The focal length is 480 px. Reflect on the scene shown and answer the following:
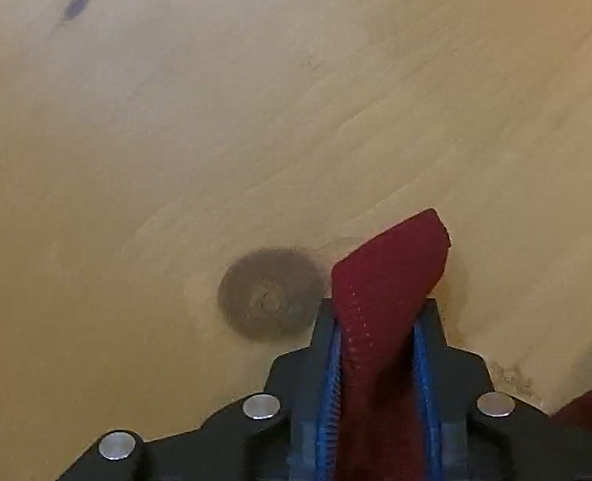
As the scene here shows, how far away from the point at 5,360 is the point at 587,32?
250mm

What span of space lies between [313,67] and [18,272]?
4.97 inches

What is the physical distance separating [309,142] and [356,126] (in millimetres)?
16

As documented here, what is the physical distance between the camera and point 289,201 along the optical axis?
146 mm

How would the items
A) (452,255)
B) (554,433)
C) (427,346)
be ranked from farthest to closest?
1. (452,255)
2. (427,346)
3. (554,433)

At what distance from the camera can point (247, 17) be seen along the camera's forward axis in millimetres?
153

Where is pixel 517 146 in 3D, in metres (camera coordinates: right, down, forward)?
(0.072, -0.030, 0.142)

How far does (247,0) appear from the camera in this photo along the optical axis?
6.05 inches

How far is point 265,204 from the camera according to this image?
0.479ft

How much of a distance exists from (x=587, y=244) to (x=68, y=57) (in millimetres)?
198

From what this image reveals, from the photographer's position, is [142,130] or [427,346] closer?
[427,346]

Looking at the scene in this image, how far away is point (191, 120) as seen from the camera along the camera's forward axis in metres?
0.151

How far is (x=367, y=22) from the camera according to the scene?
0.150 meters

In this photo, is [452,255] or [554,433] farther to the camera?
[452,255]

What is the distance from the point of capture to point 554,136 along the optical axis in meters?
0.141

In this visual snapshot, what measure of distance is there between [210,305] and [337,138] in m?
0.065

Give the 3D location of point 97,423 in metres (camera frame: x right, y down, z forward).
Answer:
(-0.069, 0.062, 0.143)

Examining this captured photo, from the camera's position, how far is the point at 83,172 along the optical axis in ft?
0.498

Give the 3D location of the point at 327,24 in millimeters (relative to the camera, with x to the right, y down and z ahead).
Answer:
(9, -73, 151)

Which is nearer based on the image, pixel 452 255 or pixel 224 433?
pixel 224 433

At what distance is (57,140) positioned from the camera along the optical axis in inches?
6.05

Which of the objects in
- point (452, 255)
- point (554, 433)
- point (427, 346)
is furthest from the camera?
point (452, 255)

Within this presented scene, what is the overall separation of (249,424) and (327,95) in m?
0.106
